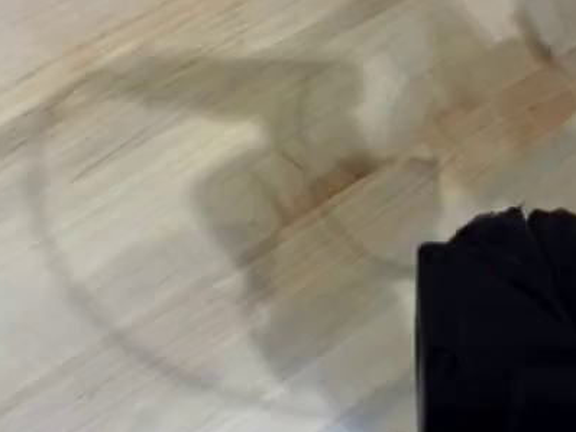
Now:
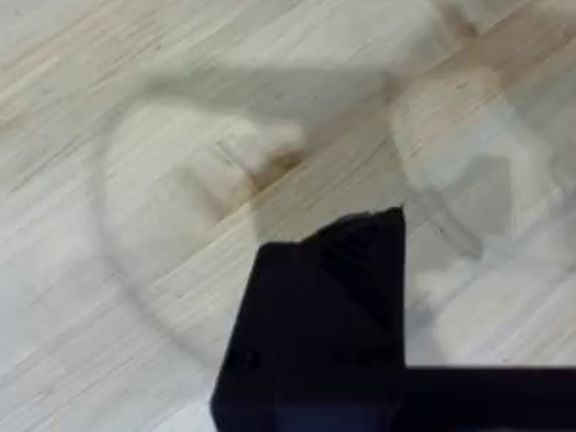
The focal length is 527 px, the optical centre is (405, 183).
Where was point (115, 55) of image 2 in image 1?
[195, 45]
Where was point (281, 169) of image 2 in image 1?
[352, 178]
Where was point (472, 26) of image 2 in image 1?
[548, 49]
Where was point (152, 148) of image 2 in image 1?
[224, 145]
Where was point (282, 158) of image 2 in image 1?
[354, 166]
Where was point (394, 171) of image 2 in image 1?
[461, 188]
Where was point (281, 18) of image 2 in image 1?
[366, 23]
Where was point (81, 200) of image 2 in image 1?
[146, 193]
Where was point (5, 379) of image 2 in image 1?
[45, 380]
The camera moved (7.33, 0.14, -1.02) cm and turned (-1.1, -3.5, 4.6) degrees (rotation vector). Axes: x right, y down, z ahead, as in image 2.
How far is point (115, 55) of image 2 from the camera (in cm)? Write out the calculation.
Match in image 1: (195, 45)
Lens distortion: small
Corrected for the turn = (195, 45) rotated by (1.1, 3.5, -4.6) degrees = (220, 53)
Disparity in x = 220 - 115 = 105 px
Pixels from centre = 220 - 405 = -185 px
Depth = (focal length × move right - pixels from centre × move ahead) / disparity = (527 × 7.33 - (-185) × (-1.02)) / 105 = (3862.91 - 188.7) / 105 = 3674.21 / 105 = 35.0 cm
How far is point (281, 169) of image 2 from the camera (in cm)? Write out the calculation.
Match in image 1: (352, 178)
Lens distortion: small
Corrected for the turn = (352, 178) rotated by (1.1, 3.5, -4.6) degrees = (384, 171)
Disparity in x = 384 - 281 = 103 px
Pixels from centre = 384 - 405 = -21 px
Depth = (focal length × move right - pixels from centre × move ahead) / disparity = (527 × 7.33 - (-21) × (-1.02)) / 103 = (3862.91 - 21.42) / 103 = 3841.49 / 103 = 37.3 cm
